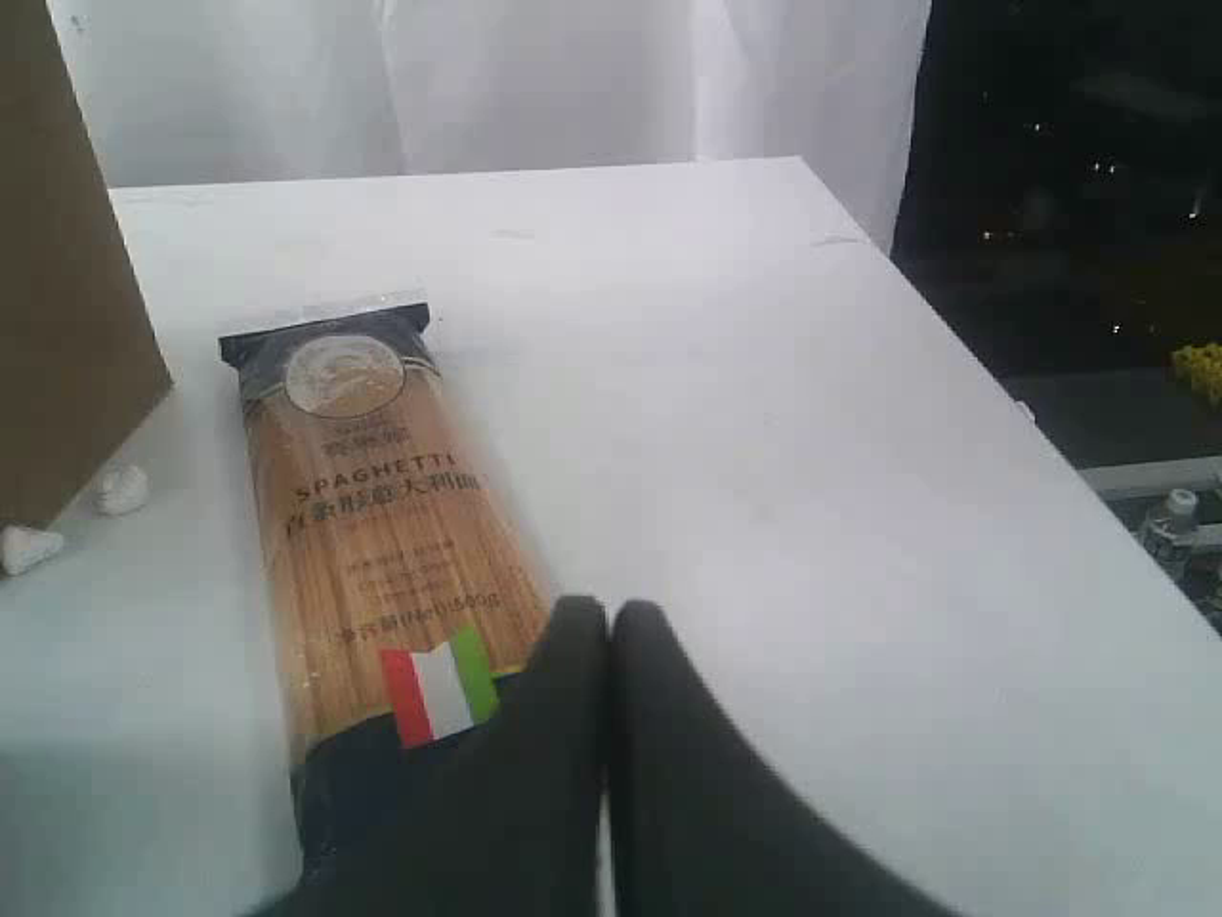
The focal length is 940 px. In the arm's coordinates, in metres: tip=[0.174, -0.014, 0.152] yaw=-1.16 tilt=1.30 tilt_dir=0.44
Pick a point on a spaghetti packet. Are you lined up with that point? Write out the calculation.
Spaghetti packet: pixel (373, 518)
Going straight down, the gripper lands: below the picture
Gap right in the picture ~ -0.091 m
Gap up in the picture ~ 0.177 m
Picture right, in the arm's axes = (cos(yaw), sin(yaw)) = (cos(-1.16), sin(-1.16)) = (0.399, -0.917)
Picture up, in the arm's axes = (-sin(yaw), cos(yaw)) = (0.917, 0.399)
Move = gap right * picture right + gap up * picture up = -0.091 * (0.399, -0.917) + 0.177 * (0.917, 0.399) = (0.126, 0.154) m
Target = tip + move = (0.174, -0.014) + (0.126, 0.154) = (0.300, 0.140) m
Length of the move = sqrt(0.126**2 + 0.154**2) = 0.199 m
Lined up (within 0.02 m)? 0.199 >= 0.02, so no
